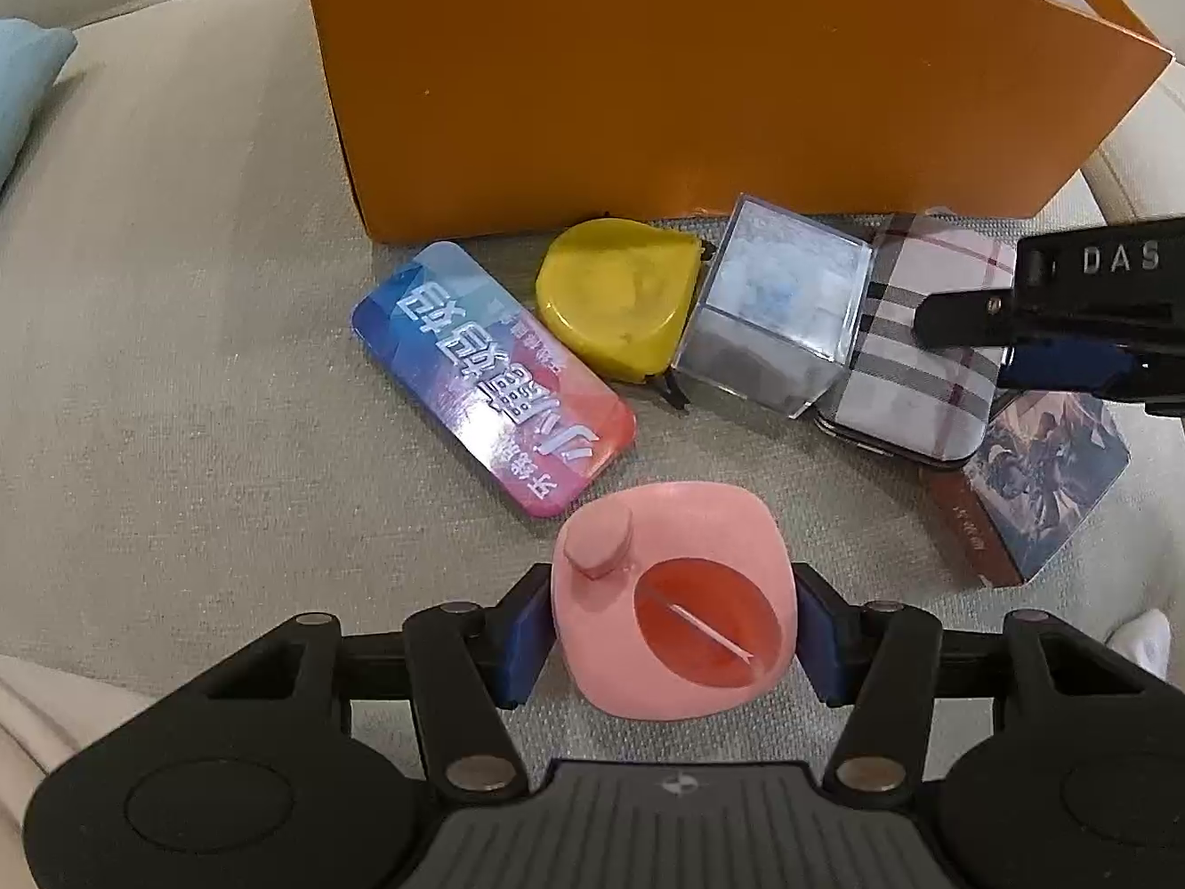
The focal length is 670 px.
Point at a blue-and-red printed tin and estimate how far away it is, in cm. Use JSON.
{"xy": [492, 383], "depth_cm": 17.8}
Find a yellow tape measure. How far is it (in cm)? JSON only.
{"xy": [617, 303], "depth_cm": 19.7}
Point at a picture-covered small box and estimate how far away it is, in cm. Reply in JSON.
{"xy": [1031, 486], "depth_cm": 19.3}
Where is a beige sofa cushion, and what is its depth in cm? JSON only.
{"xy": [186, 325], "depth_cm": 19.1}
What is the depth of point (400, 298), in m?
0.18
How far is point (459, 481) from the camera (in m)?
0.20
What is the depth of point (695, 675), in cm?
12.0
